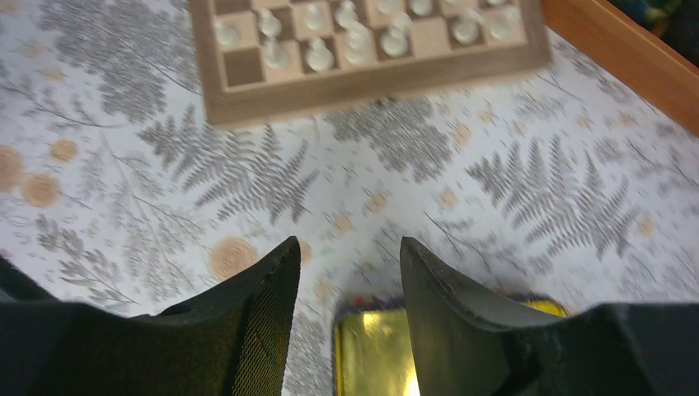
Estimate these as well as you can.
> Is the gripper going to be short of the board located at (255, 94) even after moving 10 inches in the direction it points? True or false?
false
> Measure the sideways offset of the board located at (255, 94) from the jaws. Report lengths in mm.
left by 77 millimetres
